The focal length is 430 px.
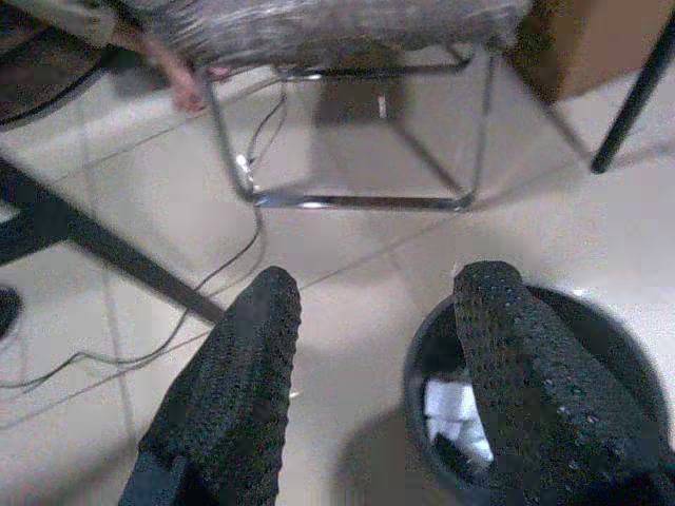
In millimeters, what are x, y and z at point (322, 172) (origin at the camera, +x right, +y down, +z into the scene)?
(-37, -165, 886)

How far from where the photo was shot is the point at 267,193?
88.1 centimetres

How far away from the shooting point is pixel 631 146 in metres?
0.80

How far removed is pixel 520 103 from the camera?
0.88 m

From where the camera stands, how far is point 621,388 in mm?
61

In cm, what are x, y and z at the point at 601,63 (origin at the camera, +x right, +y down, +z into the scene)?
(49.4, -35.8, 81.2)

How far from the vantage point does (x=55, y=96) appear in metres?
1.08

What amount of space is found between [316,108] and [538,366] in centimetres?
95.9

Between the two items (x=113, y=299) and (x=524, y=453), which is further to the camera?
(x=113, y=299)

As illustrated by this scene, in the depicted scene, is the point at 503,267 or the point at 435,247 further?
the point at 435,247

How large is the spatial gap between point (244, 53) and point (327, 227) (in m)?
0.37

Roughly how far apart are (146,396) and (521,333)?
80.7cm

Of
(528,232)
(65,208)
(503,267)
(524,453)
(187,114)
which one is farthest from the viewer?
(187,114)

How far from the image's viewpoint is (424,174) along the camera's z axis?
0.85 m

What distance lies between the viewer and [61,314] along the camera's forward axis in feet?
2.78

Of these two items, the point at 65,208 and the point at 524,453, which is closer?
the point at 524,453

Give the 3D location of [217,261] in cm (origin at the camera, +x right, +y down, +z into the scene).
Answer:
(-23.5, 1.7, 83.5)

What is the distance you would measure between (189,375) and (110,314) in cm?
87.0

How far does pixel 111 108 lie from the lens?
1068 millimetres

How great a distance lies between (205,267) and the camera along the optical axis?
2.740 feet

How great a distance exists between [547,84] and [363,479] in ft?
2.62

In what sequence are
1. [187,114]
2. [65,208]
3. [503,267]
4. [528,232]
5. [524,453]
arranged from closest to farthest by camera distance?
[524,453], [503,267], [65,208], [528,232], [187,114]

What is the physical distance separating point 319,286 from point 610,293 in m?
0.48
